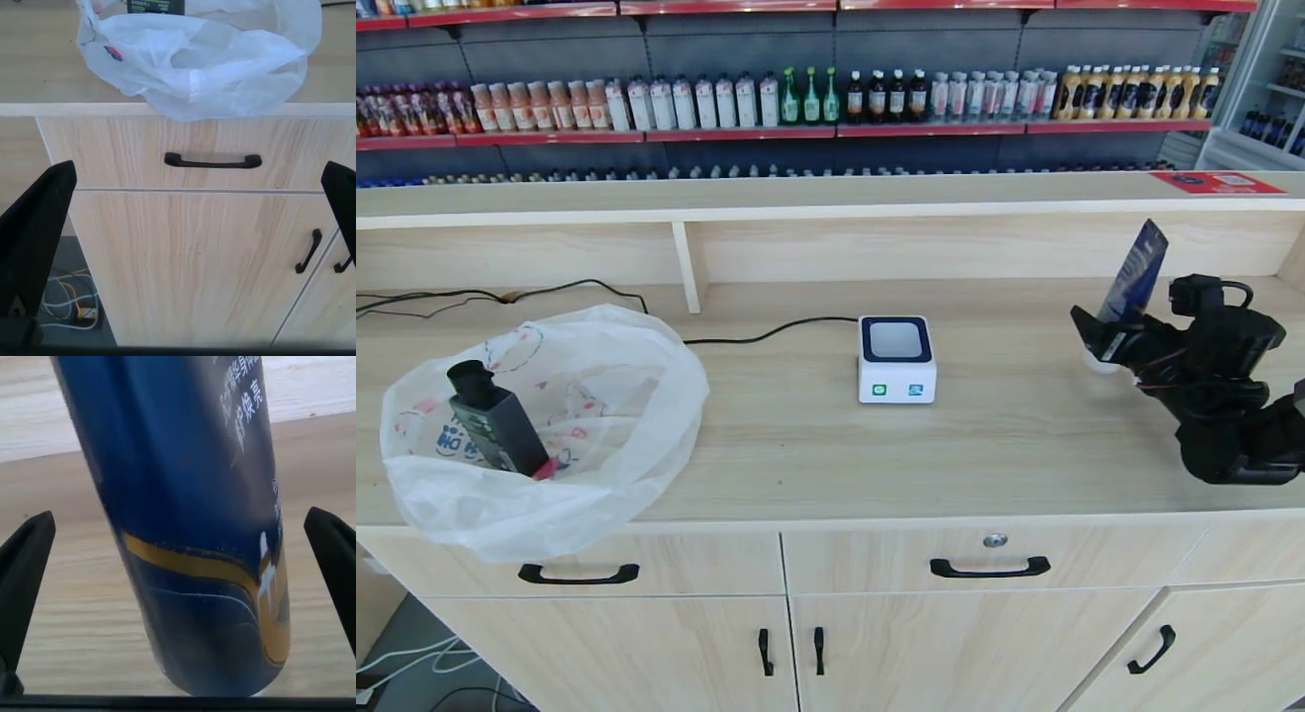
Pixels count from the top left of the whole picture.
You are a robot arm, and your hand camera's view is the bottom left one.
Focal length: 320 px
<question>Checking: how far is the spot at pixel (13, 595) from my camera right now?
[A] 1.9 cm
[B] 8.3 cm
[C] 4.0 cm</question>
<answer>B</answer>
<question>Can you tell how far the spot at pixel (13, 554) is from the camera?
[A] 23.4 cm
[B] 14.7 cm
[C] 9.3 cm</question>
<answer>C</answer>
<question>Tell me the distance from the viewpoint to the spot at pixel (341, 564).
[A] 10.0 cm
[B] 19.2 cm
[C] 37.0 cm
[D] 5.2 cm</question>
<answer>A</answer>
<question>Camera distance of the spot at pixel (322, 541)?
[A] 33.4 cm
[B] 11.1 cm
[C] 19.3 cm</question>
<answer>B</answer>
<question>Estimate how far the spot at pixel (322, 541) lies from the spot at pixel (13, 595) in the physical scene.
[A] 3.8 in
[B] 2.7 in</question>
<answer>A</answer>
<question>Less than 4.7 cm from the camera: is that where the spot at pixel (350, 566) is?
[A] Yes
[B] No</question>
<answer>B</answer>
